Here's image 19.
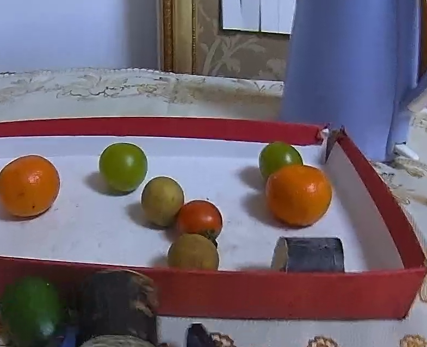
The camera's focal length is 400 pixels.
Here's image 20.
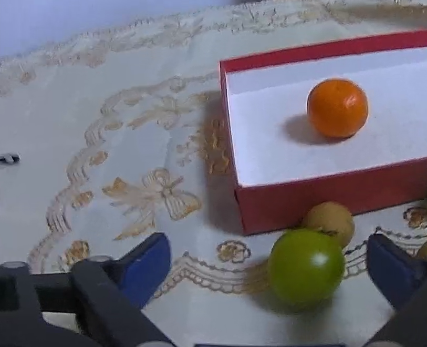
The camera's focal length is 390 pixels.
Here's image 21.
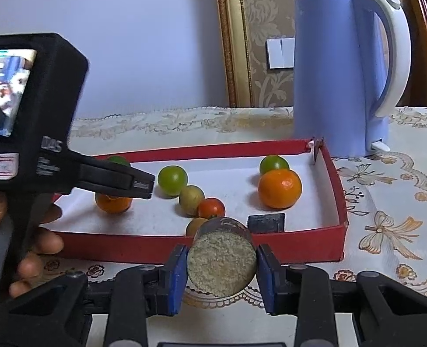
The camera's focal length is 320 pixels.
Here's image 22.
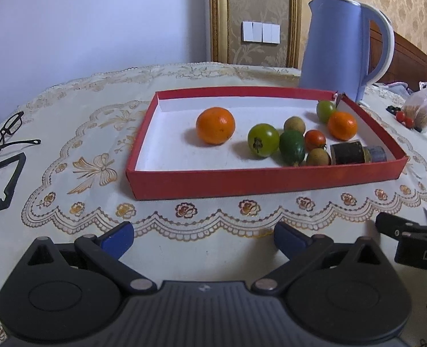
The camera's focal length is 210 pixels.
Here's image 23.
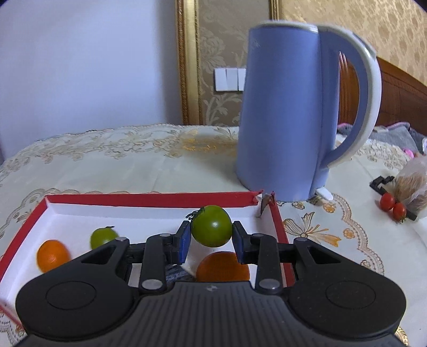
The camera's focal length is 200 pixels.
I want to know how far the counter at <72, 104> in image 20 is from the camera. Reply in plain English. The camera depth at the counter at <72, 104> in image 20 is 16.4in.
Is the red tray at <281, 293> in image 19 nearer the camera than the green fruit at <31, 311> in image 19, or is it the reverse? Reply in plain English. When the red tray at <281, 293> in image 19 and the green fruit at <31, 311> in image 19 are compared by distance to the camera, the closer is the green fruit.
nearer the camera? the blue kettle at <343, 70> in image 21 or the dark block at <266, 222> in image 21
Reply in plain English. Comparing the blue kettle at <343, 70> in image 21 with the dark block at <266, 222> in image 21, the nearer to the camera is the dark block.
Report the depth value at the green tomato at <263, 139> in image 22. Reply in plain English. The distance between the lens and the green tomato at <263, 139> in image 22 is 8.0in.
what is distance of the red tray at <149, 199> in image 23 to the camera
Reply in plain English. Along the camera's viewing axis, the red tray at <149, 199> in image 23 is 8.8in out.
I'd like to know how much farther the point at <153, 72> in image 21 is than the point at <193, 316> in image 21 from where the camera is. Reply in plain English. The additional distance from the camera to the point at <153, 72> in image 21, beyond the point at <193, 316> in image 21, is 32.1in.
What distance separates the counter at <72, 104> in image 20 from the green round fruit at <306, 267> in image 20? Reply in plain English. Taking depth into account, the counter at <72, 104> in image 20 and the green round fruit at <306, 267> in image 20 are 13.7in apart.
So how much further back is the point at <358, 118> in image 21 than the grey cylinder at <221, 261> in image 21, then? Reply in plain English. Along the optical axis, the point at <358, 118> in image 21 lies beyond the grey cylinder at <221, 261> in image 21 by 10.8in.
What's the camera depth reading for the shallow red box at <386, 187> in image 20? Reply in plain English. Measured from the camera, the shallow red box at <386, 187> in image 20 is 7.7in away.
